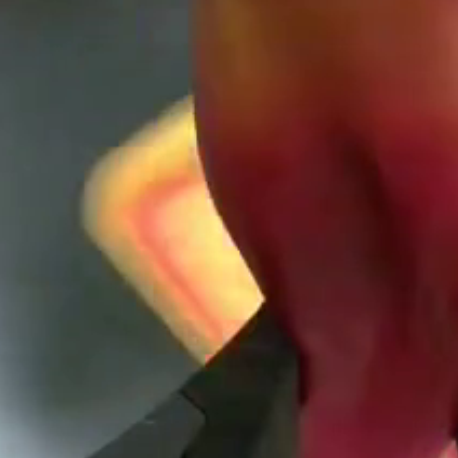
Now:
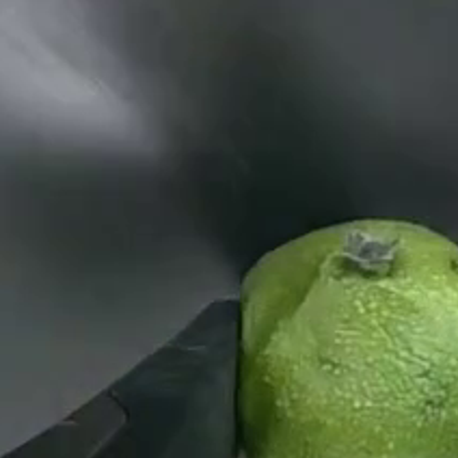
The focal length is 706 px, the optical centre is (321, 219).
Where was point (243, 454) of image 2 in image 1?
on the gripper
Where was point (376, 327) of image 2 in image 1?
out of view
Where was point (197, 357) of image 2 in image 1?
on the gripper
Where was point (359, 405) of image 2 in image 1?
out of view
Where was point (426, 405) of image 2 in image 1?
out of view
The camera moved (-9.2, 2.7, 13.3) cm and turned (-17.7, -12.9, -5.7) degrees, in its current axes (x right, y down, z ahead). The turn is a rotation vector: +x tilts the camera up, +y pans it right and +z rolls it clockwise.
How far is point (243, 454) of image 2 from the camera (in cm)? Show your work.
Match in image 1: it moves with the camera, so can't triangulate
Depth ≈ 9.1 cm
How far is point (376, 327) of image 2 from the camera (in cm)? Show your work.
Match in image 1: out of view, so can't triangulate
Depth ≈ 8.5 cm
